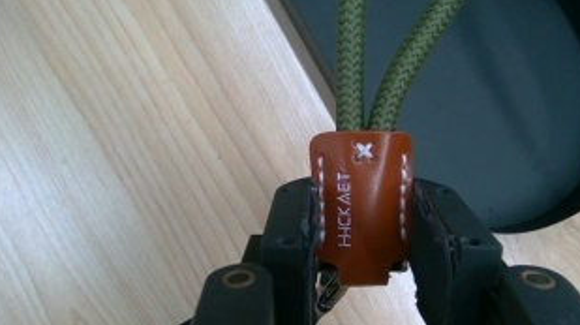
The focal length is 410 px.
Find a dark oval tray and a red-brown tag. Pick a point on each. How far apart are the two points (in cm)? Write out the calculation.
Dark oval tray: at (522, 117), depth ≈ 24.0 cm
Red-brown tag: at (359, 160), depth ≈ 9.4 cm
Gap in the image plane ≈ 11.4 cm
Depth gap = 24.0 - 9.4 = 14.6 cm
Straight-line distance = √(gap in the image plane² + depth gap²) = √(11.4² + 14.6²) = 18.5 cm
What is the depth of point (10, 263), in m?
0.219
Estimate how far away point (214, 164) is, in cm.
22.9
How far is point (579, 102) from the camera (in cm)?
24.3
